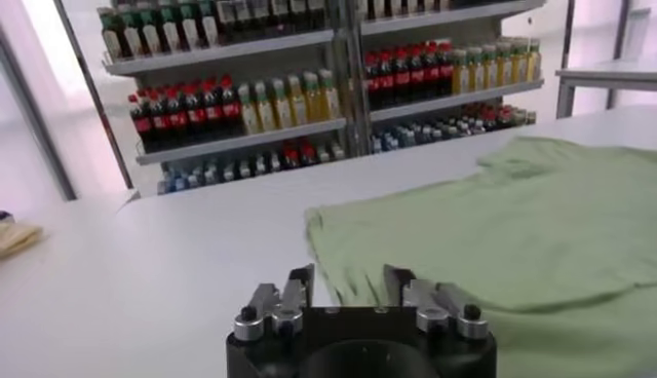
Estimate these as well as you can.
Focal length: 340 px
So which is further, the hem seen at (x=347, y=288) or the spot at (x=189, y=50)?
The spot at (x=189, y=50).
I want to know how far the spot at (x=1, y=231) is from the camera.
53.1 cm.
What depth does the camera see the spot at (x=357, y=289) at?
33.9 cm.
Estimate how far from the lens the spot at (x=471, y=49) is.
155.5 cm.
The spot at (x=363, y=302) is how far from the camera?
31.9 cm.
